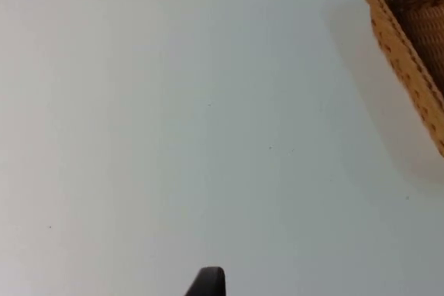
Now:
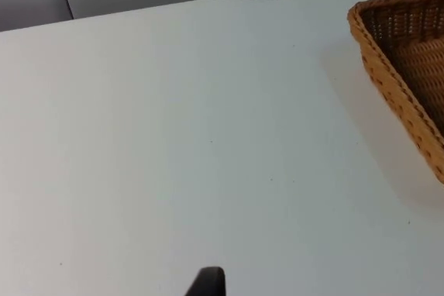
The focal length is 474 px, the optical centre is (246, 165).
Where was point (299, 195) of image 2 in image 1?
[298, 164]
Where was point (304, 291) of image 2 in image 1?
[299, 262]
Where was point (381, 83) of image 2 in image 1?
[389, 49]
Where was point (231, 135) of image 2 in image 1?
[230, 97]
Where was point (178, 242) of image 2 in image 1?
[173, 207]
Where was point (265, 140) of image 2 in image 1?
[265, 105]
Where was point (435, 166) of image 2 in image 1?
[439, 140]
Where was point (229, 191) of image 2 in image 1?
[227, 157]
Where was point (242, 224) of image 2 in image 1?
[238, 191]
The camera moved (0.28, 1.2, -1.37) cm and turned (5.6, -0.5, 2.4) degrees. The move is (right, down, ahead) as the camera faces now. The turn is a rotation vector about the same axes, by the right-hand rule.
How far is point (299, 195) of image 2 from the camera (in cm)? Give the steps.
Match in image 1: (298, 164)
Lens distortion: small
With the camera's turn undone = (298, 164) rotated by (-5.6, 0.5, -2.4) degrees = (303, 208)
Shift in y = 208 - 195 = 13 px
Pixels from centre = 208 - 165 = 43 px
Depth = (focal length × move down - pixels from centre × move ahead) / shift = (474 × 1.2 - 43 × (-1.37)) / 13 = (568.8 - (-58.91)) / 13 = 627.71 / 13 = 48.3 cm
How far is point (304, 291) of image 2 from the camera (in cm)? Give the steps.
Match in image 1: (299, 262)
Lens distortion: small
With the camera's turn undone = (299, 262) rotated by (-5.6, 0.5, -2.4) degrees = (310, 309)
Shift in y = 309 - 291 = 18 px
Pixels from centre = 309 - 165 = 144 px
Depth = (focal length × move down - pixels from centre × move ahead) / shift = (474 × 1.2 - 144 × (-1.37)) / 18 = (568.8 - (-197.28)) / 18 = 766.08 / 18 = 42.6 cm
